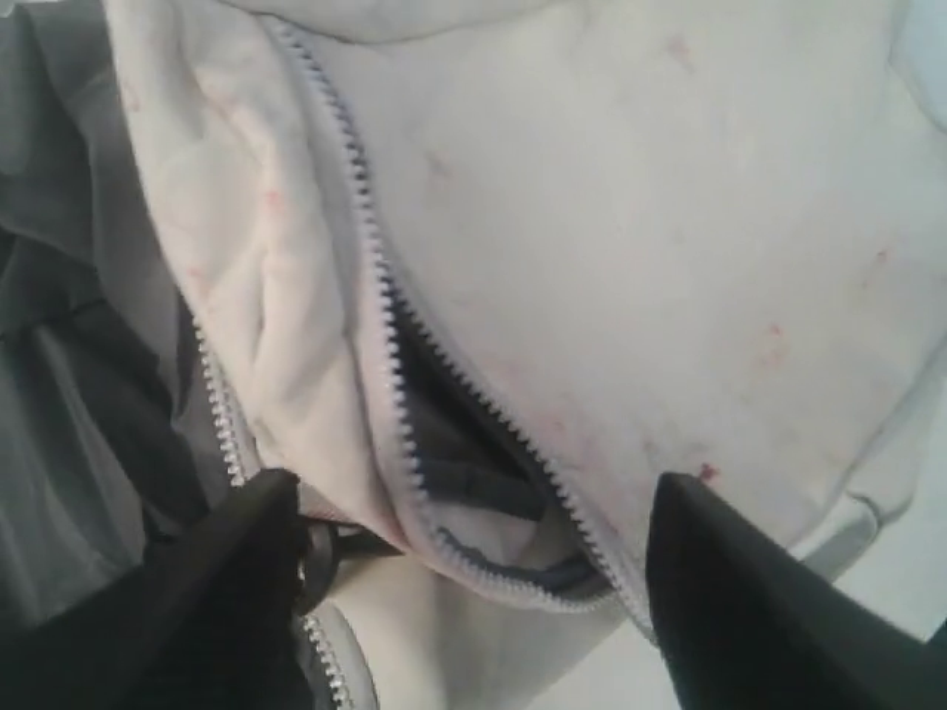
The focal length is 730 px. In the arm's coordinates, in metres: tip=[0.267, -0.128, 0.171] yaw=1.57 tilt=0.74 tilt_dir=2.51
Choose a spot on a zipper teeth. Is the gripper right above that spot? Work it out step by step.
Zipper teeth: at (360, 188)
Spot straight below the gripper: (388, 508)
Offset right in the picture ≈ -0.007 m
Offset up in the picture ≈ 0.073 m
Picture right, in the arm's axes = (cos(yaw), sin(yaw)) = (cos(1.57), sin(1.57)) = (0.001, 1.000)
Picture up, in the arm's axes = (-sin(yaw), cos(yaw)) = (-1.000, 0.001)
Move = offset right · picture right + offset up · picture up = -0.007 · (0.001, 1.000) + 0.073 · (-1.000, 0.001) = (-0.073, -0.007) m
New position = tip + move = (0.267, -0.128) + (-0.073, -0.007) = (0.194, -0.135) m
Distance to move = √((-0.073)² + (-0.007)²) = 0.073 m
Lined up (within 0.02 m)? 0.073 ≥ 0.02, so no
